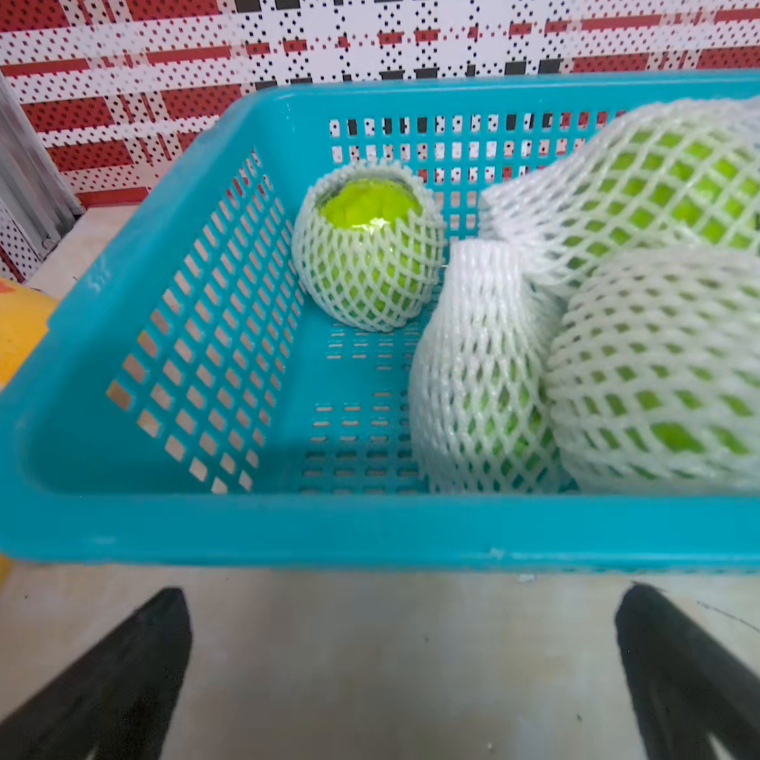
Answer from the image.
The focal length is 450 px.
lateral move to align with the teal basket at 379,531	left: 0.005 meters
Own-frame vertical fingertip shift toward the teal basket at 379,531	up
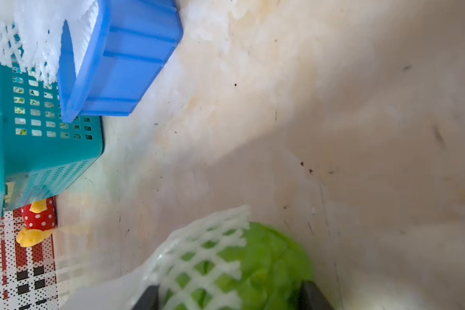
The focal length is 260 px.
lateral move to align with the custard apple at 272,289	right: 0.015 meters
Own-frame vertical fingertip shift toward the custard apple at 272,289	up
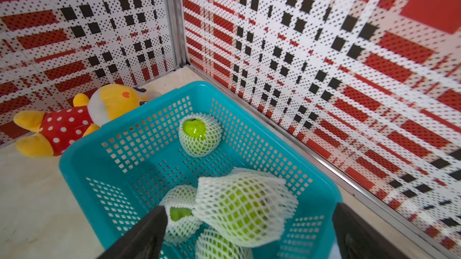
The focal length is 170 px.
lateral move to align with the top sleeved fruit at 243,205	left: 0.005 meters
